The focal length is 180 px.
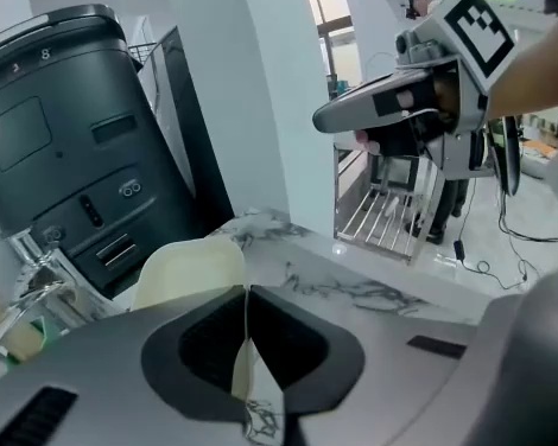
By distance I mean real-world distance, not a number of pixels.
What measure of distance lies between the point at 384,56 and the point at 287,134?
1.00 m

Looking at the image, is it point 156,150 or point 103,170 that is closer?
point 103,170

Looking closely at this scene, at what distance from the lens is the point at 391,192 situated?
3.860 feet

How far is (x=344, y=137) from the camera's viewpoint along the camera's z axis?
2.172ft

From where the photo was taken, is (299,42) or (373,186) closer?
(299,42)

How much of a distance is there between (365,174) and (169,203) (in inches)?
54.72

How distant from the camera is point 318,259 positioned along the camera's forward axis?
0.637ft

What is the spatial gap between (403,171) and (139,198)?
1.62 m

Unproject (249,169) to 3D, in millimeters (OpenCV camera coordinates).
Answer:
(-62, -118, 375)

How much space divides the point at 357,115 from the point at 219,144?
35.9 cm

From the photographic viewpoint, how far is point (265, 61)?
0.20 m

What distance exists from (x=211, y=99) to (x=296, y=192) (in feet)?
0.92

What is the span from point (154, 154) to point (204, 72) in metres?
0.27

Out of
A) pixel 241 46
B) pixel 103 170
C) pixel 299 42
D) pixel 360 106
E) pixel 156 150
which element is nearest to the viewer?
pixel 360 106

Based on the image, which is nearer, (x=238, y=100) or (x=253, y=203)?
(x=238, y=100)

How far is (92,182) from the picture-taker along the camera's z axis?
272 millimetres

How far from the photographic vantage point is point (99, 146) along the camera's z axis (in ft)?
0.86

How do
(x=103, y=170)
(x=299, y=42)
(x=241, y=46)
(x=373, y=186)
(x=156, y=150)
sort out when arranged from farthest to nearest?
(x=373, y=186) → (x=156, y=150) → (x=103, y=170) → (x=299, y=42) → (x=241, y=46)

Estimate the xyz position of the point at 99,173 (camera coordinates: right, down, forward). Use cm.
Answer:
(-41.6, -10.3, 28.0)

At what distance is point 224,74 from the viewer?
9.94 inches

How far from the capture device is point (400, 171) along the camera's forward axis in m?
1.25

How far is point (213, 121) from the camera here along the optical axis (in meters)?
0.36

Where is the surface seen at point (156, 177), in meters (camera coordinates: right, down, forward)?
(-0.341, -0.122, 0.414)
